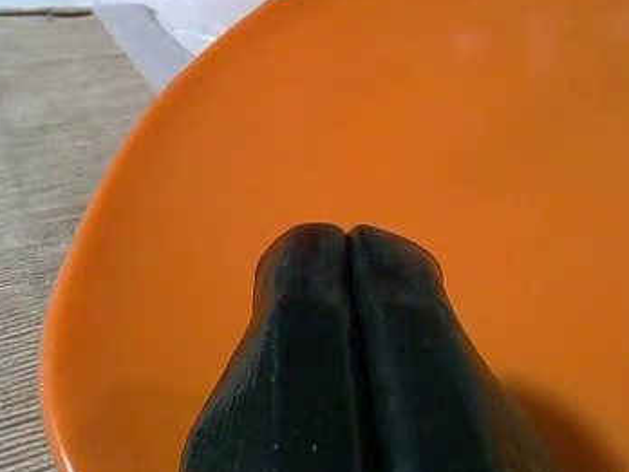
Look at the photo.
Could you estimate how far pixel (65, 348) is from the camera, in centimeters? It's roughly 12.5 cm from the lens.
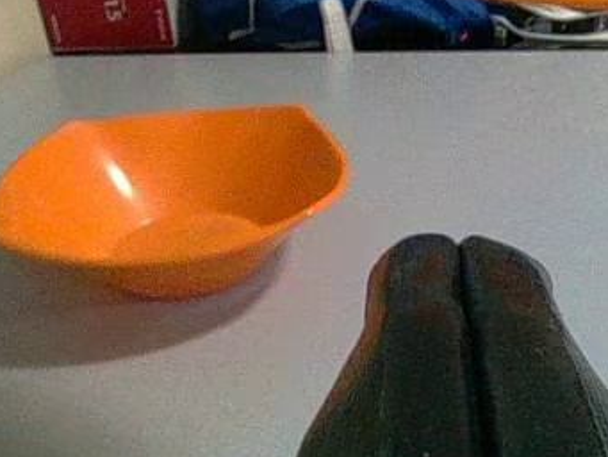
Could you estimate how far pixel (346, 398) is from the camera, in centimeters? It's roughly 6.8 cm from the lens.
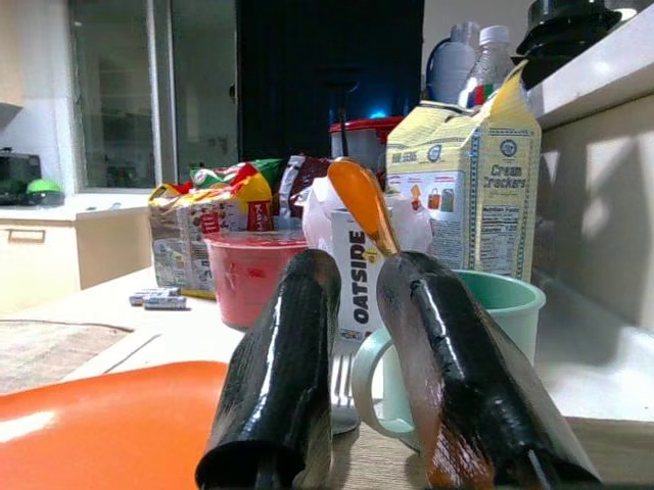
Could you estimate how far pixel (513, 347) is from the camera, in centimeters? It's roughly 6.6 cm from the lens.
